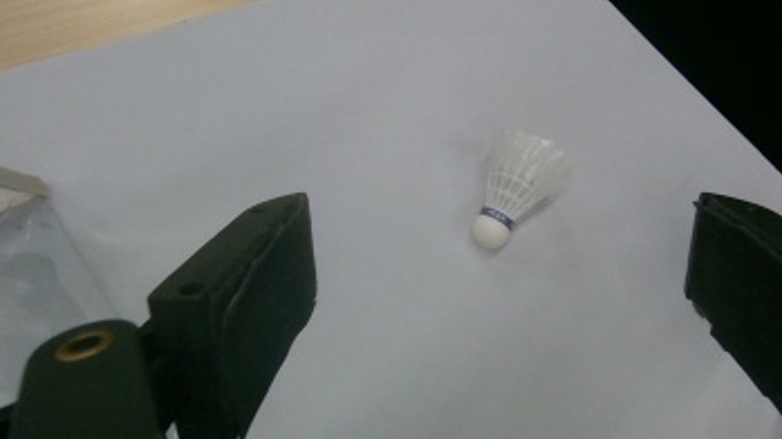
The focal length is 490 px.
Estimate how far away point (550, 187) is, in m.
0.34
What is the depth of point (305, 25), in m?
0.37
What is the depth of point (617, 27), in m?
0.52
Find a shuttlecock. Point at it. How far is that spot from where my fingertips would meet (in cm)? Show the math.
Where the fingertips would meet: at (497, 218), depth ≈ 11.2 cm
Shuttlecock: at (516, 189), depth ≈ 32.7 cm
Forward = object depth - fingertip depth = 32.7 - 11.2 = 21.5 cm
Right of the fingertips ≈ 3.3 cm
Down from the fingertips ≈ -0.7 cm
Total distance = √(forward² + right² + down²) = √(21.5² + 3.3² + (-0.7)²) = 21.8 cm
